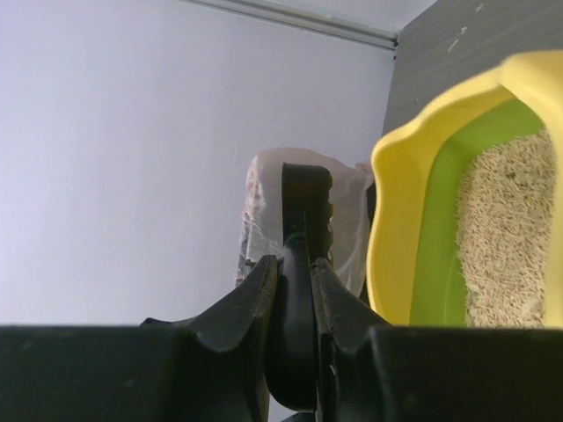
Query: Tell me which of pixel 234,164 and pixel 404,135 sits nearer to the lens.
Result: pixel 404,135
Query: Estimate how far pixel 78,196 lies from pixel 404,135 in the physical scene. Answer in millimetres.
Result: 727 millimeters
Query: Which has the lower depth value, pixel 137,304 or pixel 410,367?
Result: pixel 410,367
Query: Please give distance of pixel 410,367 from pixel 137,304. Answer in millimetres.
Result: 926 millimeters
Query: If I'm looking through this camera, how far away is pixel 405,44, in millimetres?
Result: 732 millimeters
